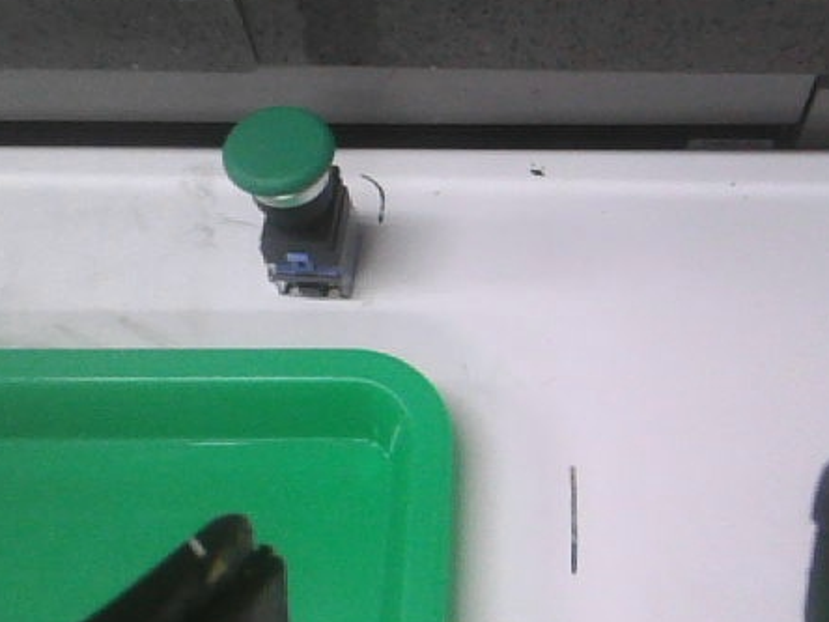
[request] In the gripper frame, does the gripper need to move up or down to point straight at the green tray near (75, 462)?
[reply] down
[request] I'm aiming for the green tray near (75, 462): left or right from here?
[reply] left
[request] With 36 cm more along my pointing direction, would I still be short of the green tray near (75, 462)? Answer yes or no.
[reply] no
